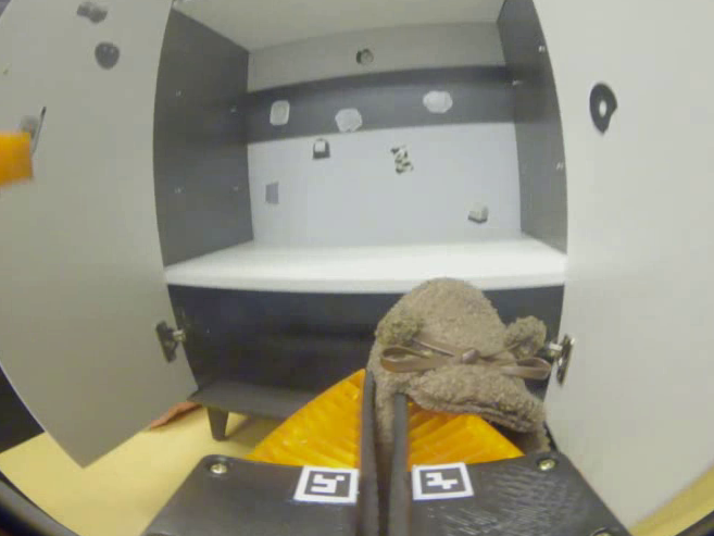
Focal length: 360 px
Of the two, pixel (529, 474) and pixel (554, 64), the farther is pixel (554, 64).
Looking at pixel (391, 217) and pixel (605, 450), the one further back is pixel (391, 217).
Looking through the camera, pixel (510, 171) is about 54.0 cm away.
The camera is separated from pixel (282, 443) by 9.4 cm.
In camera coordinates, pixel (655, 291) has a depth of 15.0 cm.
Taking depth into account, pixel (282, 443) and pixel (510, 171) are 58.6 cm apart.
